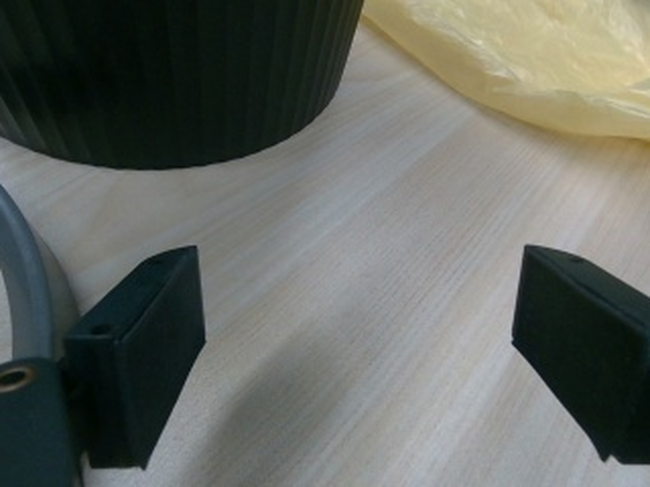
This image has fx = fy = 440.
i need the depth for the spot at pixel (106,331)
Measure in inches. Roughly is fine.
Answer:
3 inches
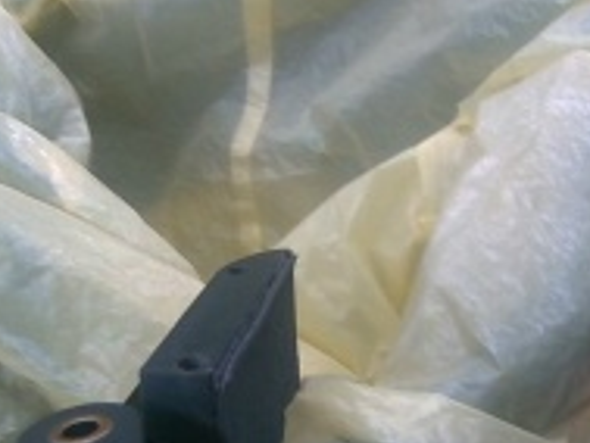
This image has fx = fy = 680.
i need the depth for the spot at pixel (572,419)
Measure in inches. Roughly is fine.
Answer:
4 inches
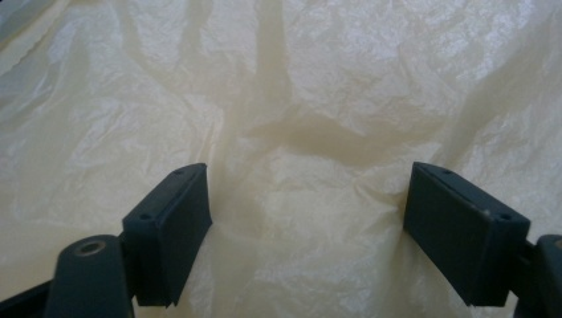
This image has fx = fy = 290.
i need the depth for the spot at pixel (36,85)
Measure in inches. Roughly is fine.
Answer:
6 inches
